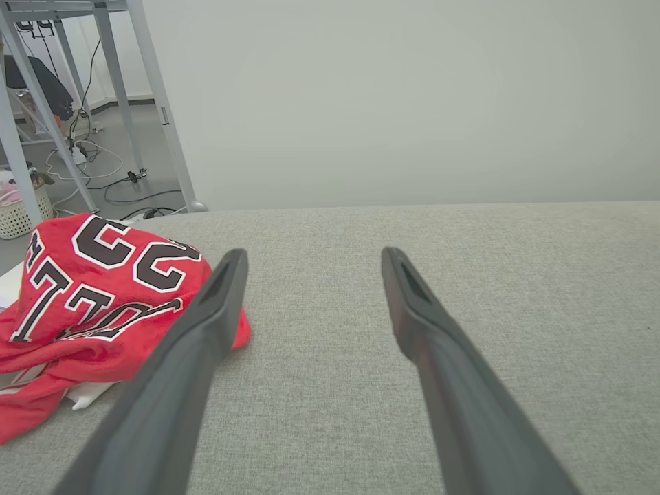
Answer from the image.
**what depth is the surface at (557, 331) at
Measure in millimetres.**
280 mm

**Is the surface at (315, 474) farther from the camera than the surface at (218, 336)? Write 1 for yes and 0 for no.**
1

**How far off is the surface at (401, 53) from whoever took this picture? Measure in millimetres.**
546 mm

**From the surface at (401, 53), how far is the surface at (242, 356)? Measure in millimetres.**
526 mm

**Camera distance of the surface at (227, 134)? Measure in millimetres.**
644 mm

